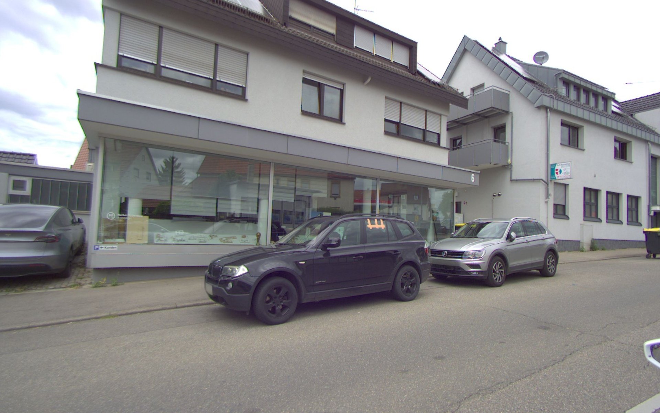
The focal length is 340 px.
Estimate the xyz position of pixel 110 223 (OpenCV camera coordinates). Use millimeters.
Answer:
(-6143, 375, 9349)

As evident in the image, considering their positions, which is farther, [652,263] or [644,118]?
[644,118]

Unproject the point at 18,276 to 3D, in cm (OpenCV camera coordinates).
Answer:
(-718, 148, 773)

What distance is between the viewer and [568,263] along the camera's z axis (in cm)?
1190

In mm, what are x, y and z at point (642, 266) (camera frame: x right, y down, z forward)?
(9898, 1756, 10798)

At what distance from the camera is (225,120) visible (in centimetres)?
833

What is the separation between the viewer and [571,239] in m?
18.3

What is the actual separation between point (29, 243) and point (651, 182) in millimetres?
33082

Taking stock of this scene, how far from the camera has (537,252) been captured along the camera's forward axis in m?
9.21

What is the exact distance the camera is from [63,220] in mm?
9849

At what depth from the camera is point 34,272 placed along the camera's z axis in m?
8.11

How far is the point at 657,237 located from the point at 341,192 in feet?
49.0

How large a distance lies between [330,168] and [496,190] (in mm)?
12547

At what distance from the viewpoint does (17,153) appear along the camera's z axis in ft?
60.9

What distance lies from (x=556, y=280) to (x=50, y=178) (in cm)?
1642

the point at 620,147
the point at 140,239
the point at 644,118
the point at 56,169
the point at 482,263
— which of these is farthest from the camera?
the point at 644,118

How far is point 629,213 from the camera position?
22080 millimetres

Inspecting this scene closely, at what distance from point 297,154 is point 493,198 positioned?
1411 cm

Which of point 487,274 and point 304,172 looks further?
point 304,172

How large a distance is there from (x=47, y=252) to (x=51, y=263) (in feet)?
0.96

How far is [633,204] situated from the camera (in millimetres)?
21979

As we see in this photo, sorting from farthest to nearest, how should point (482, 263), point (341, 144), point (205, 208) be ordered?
point (341, 144) → point (205, 208) → point (482, 263)

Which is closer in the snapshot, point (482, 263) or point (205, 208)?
point (482, 263)
